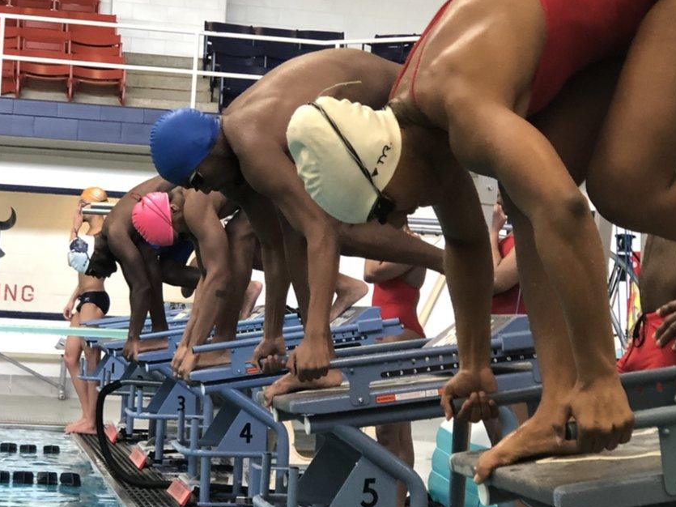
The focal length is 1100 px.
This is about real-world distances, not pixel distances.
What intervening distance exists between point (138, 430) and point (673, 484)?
7468mm

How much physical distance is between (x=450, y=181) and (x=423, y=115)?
26 centimetres

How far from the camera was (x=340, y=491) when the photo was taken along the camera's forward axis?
10.2 feet

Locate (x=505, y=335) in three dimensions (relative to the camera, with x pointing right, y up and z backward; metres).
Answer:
(0.49, -0.24, -3.25)

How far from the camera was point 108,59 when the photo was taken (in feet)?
40.7

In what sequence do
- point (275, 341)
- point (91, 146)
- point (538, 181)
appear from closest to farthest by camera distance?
point (538, 181) < point (275, 341) < point (91, 146)

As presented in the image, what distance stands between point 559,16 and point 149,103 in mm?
10997

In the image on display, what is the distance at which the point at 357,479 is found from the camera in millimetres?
3093

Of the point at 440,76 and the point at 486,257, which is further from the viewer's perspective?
the point at 486,257

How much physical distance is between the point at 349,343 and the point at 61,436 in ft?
11.5

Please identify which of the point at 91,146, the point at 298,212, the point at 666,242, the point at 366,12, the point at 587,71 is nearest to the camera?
the point at 587,71

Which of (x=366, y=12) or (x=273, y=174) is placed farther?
(x=366, y=12)

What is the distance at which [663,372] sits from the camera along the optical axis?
82.7 inches

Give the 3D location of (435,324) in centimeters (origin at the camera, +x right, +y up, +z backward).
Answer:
(97, -71, -1099)

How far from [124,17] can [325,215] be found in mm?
11289

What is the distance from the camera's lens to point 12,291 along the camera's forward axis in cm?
1118

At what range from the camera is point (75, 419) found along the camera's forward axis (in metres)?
8.99

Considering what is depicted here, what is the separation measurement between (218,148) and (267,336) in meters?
0.75

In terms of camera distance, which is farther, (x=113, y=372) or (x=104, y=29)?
(x=104, y=29)

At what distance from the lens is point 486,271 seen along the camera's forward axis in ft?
7.40

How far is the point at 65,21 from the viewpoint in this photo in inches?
427

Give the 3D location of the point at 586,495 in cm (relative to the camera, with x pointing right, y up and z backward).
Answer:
(34, -33, -153)

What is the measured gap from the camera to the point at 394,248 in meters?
4.37
